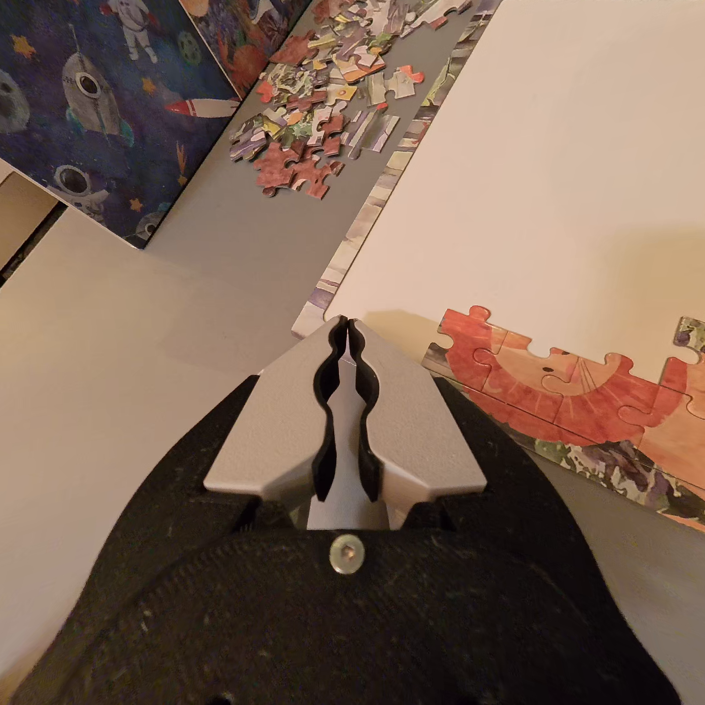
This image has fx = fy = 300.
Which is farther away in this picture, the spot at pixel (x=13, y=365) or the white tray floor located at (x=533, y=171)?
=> The spot at pixel (x=13, y=365).
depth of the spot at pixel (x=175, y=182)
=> 22.5 centimetres.
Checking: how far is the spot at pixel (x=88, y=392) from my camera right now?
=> 19.4 centimetres.
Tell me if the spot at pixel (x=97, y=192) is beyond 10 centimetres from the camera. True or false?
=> True.
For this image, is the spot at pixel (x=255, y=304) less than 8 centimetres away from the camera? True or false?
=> False.
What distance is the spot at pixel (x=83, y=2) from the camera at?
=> 16.0 centimetres.
